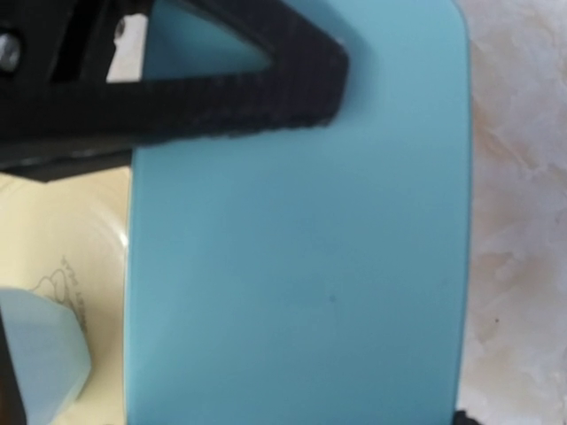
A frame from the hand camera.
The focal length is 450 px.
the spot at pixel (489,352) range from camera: 0.175 m
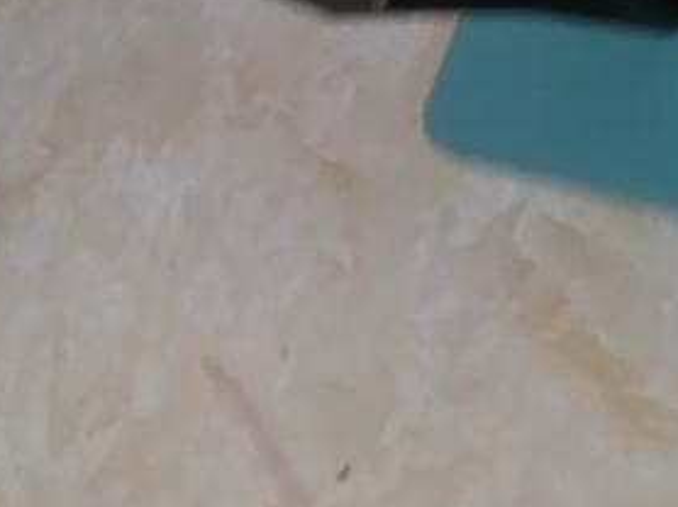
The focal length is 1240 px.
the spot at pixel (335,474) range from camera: 0.297 m
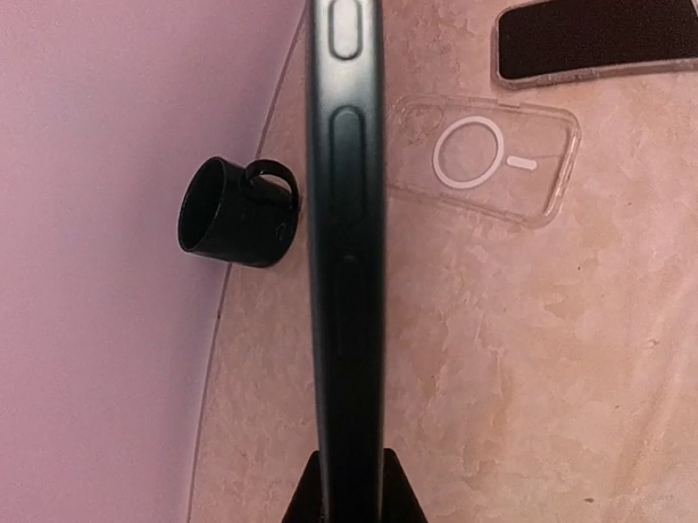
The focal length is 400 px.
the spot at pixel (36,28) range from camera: 0.286 m
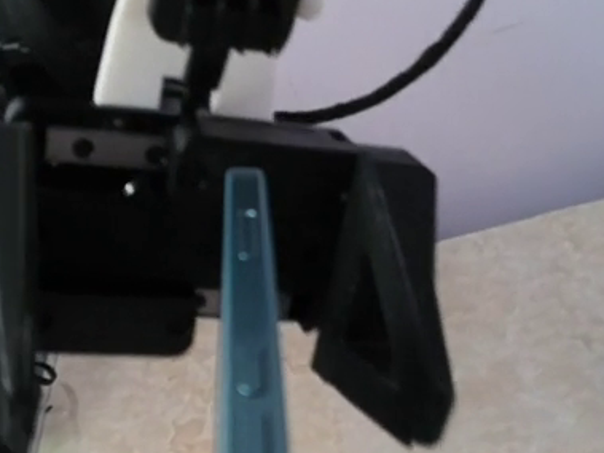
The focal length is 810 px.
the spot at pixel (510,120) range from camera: 0.799 m
